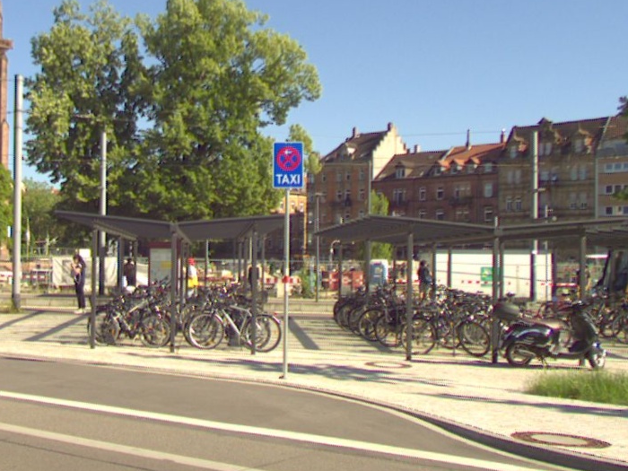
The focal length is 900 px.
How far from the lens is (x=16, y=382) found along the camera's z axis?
11427 mm

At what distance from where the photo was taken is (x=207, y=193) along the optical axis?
57022 mm

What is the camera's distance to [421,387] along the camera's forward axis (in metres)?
12.9

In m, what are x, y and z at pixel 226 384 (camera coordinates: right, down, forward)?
(-1.17, 1.91, 11.85)

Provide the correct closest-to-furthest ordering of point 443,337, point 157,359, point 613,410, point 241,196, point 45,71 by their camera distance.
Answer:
point 613,410 → point 157,359 → point 443,337 → point 241,196 → point 45,71

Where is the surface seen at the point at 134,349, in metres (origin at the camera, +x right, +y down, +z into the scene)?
(-3.45, 2.15, 17.02)

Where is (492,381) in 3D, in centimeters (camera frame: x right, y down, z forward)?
(262, 219, 1468)

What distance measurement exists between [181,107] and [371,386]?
53.1m

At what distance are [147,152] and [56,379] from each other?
46300 millimetres

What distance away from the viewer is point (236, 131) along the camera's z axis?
5892cm

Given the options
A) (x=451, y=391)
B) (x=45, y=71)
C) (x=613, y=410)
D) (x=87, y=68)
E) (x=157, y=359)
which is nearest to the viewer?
(x=613, y=410)

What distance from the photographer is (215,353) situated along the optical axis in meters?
17.0

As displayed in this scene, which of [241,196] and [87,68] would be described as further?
[87,68]

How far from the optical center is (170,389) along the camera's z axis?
440 inches

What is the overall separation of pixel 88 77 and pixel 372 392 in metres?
54.8

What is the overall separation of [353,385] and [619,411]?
10.3ft

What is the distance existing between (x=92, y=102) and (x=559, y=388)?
5217 centimetres

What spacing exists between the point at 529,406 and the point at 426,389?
65.4 inches

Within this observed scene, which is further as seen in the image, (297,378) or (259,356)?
(259,356)

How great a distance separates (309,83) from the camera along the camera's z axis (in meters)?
62.3

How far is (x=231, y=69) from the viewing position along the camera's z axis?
62.3 m

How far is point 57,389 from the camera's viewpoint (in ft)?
36.1

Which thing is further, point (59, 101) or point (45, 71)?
point (45, 71)
